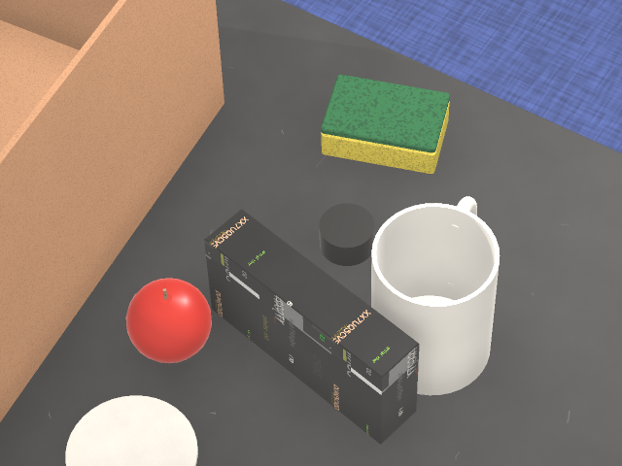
Guess how far the box at [313, 325] is from the lens.
126 centimetres

What is the distance between the camera and the mug at [438, 272]?
135 centimetres

What's the distance to the sponge at [385, 123] from the camera position?
143 centimetres

How far into the scene is the spot at [268, 178], counting from the camera?
144 centimetres

